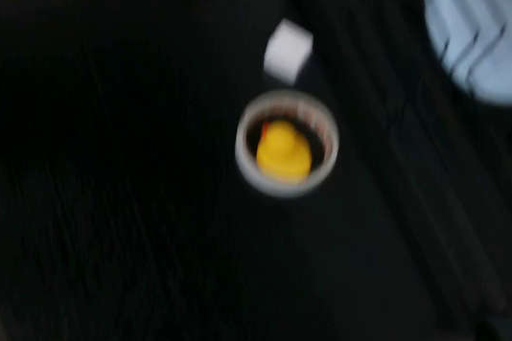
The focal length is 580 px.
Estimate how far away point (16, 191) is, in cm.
47.0
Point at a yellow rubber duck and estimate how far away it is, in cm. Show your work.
Position in the image: (283, 151)
Endpoints: (258, 144), (311, 157)
Size in pixels = sqrt((311 - 258)^2 + (157 - 144)^2) = 55 px
Real size ≈ 4.8 cm
Depth = focal length * real size / size in pixels = 580 * 4.8 / 55 = 50.6 cm
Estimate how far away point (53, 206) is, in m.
0.472
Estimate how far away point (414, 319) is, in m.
0.504
